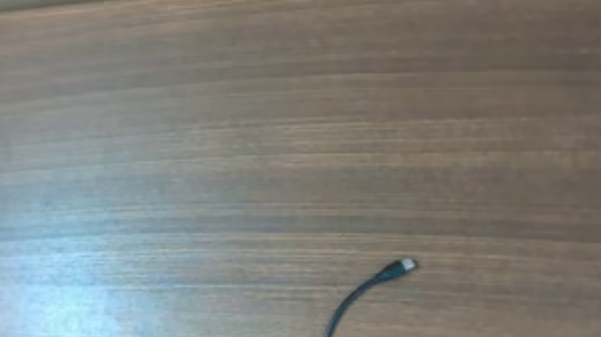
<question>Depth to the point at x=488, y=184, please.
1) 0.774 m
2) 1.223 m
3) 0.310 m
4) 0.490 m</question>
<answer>4)</answer>
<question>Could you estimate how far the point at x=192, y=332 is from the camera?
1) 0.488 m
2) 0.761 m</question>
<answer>1)</answer>
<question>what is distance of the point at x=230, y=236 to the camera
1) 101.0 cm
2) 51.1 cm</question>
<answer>2)</answer>
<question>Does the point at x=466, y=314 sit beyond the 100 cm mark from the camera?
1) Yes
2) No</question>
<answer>2)</answer>
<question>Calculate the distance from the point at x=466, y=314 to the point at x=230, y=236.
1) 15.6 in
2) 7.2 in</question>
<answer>2)</answer>
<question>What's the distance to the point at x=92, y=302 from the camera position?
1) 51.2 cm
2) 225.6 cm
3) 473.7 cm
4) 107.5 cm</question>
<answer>1)</answer>
